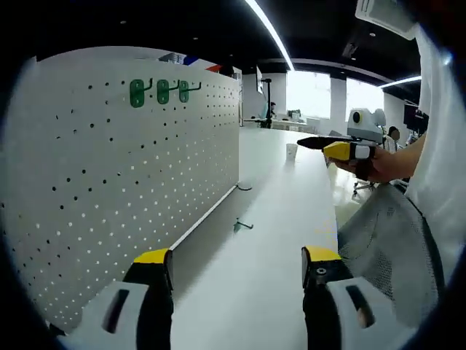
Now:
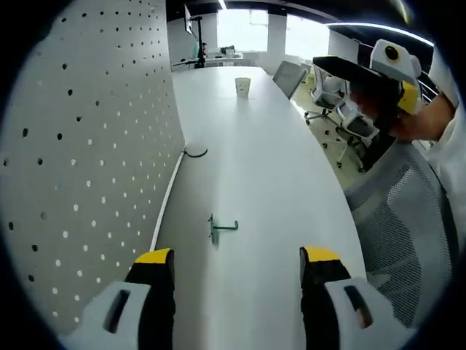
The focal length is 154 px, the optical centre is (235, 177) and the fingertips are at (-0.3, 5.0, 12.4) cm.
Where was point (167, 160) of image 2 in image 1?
[221, 187]
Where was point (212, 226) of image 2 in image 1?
[237, 221]
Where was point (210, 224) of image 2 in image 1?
[237, 221]
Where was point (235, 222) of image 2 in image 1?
[252, 225]
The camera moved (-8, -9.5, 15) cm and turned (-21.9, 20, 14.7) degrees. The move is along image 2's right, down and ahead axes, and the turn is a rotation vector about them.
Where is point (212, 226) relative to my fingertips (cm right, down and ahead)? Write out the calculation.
Match in image 1: (237, 221)
Lens distortion: small
With the camera's turn undone = (237, 221) rotated by (21.9, -20, -14.7) degrees = (186, 167)
Disparity in y = 167 − 226 = -59 px
Pixels from centre = 167 − 177 = -10 px
Depth = (focal length × move down − pixels from centre × move ahead) / disparity = (154 × (-9.5) − (-10) × 15) / (-59) = (-1463 − (-150)) / (-59) = -1313 / (-59) = 22.3 cm
Right of the camera ≈ -3.4 cm
Down from the camera ≈ 7.3 cm
Offset = (right, down, depth) − fingertips = (-3.4, 7.3, 22.3) − (-0.3, 5.0, 12.4) = (-3.1, 2.3, 9.9) cm
Would closing now pinch that exact spot? no
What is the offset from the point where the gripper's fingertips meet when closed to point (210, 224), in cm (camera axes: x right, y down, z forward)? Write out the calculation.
Match in image 1: (237, 221)
Lens distortion: small
With the camera's turn undone = (237, 221) rotated by (21.9, -20, -14.7) degrees = (186, 167)
Disparity in y = 167 − 224 = -57 px
Pixels from centre = 167 − 177 = -10 px
Depth = (focal length × move down − pixels from centre × move ahead) / disparity = (154 × (-9.5) − (-10) × 15) / (-57) = (-1463 − (-150)) / (-57) = -1313 / (-57) = 23.0 cm
Right of the camera ≈ -3.8 cm
Down from the camera ≈ 7.2 cm
Offset = (right, down, depth) − fingertips = (-3.8, 7.2, 23.0) − (-0.3, 5.0, 12.4) = (-3.5, 2.2, 10.6) cm
Would closing now pinch that exact spot? no
